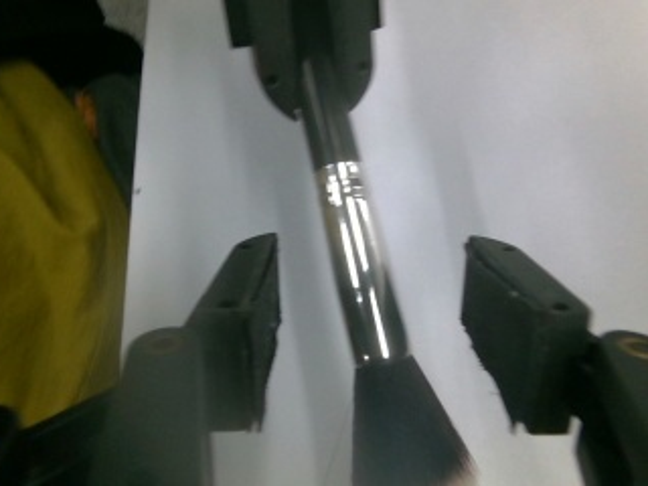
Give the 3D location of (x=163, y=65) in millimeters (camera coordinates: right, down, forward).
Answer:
(-76, -84, 208)

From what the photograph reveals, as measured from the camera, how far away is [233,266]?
0.085 m

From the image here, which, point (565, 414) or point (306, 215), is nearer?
point (565, 414)

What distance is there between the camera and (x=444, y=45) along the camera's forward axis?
197mm

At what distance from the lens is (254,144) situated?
7.59 inches

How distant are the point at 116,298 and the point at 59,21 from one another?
206 mm

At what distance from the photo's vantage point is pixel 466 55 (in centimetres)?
19.5

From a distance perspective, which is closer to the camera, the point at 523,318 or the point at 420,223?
the point at 523,318

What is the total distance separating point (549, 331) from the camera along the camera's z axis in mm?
67

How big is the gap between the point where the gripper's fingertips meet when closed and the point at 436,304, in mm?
67

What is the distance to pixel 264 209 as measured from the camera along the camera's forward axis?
0.185m

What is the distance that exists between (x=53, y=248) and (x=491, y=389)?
23.6 centimetres

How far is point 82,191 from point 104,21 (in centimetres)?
16.4

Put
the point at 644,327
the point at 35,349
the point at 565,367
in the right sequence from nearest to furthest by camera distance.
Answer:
the point at 565,367
the point at 644,327
the point at 35,349

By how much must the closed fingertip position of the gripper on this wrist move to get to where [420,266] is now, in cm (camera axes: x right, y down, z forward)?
(2.7, 0.3, 6.0)

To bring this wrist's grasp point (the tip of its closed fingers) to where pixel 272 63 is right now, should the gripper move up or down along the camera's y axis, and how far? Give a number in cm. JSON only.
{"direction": "up", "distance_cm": 5.0}

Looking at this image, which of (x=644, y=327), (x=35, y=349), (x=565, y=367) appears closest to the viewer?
(x=565, y=367)

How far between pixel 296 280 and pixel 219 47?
0.389 ft

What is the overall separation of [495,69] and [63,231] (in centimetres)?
23.9

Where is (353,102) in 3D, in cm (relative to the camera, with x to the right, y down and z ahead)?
(0.8, -3.8, 11.9)

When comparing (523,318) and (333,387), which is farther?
(333,387)

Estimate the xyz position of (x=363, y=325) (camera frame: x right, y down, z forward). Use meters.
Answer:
(0.007, 0.015, 0.083)

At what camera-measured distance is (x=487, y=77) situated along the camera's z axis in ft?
0.627

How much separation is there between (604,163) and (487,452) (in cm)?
12.3

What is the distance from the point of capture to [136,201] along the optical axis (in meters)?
0.190

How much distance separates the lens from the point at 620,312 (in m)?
0.161

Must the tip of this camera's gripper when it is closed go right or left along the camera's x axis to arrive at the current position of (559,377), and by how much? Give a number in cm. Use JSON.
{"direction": "right", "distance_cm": 2.7}
